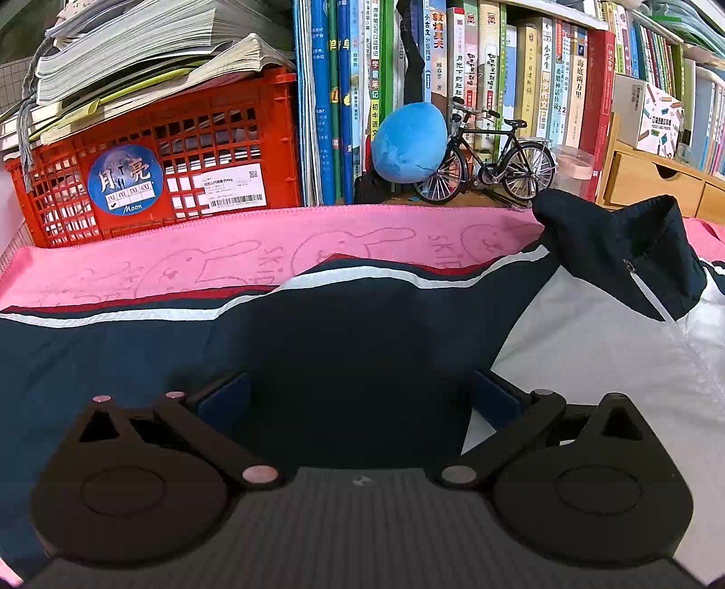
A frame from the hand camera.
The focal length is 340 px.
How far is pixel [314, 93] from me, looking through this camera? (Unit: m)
about 0.258 m
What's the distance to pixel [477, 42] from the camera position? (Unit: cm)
about 25.9 cm
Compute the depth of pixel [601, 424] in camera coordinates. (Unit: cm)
about 6.7 cm
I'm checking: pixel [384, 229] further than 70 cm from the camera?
no
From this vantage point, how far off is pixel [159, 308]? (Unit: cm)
about 18.8 cm
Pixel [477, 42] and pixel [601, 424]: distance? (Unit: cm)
about 35.2 cm
